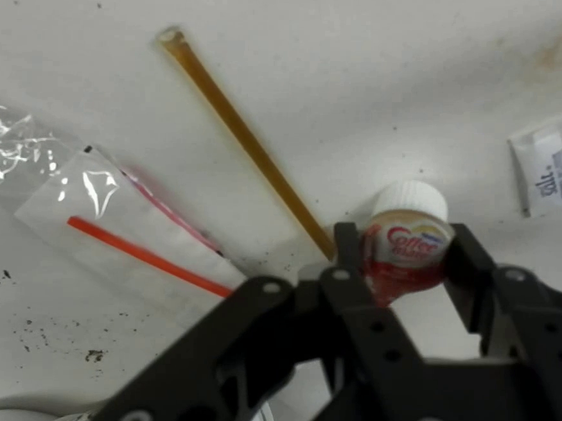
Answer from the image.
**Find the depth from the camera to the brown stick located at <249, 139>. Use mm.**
173 millimeters

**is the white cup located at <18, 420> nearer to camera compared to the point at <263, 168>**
no

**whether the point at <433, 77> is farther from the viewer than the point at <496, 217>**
no

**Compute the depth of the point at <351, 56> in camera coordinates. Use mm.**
150 millimeters

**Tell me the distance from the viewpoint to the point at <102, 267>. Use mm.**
207 millimeters

